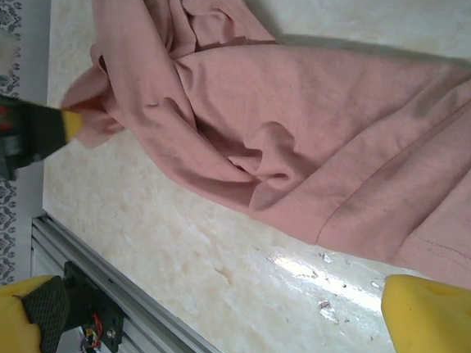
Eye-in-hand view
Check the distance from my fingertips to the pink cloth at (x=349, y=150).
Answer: 14.3 cm
